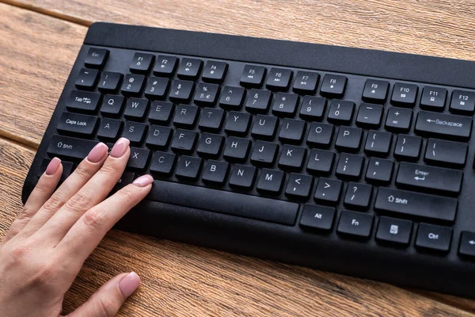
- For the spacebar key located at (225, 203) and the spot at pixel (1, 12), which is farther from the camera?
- the spot at pixel (1, 12)
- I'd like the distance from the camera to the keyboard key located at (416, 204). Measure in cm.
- about 51.9 cm
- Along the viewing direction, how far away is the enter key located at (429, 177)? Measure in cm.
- about 52.4 cm
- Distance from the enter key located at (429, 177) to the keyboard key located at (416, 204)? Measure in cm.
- about 1.9 cm
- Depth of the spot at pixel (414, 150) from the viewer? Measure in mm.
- about 532 mm
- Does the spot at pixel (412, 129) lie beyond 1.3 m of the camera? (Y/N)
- N
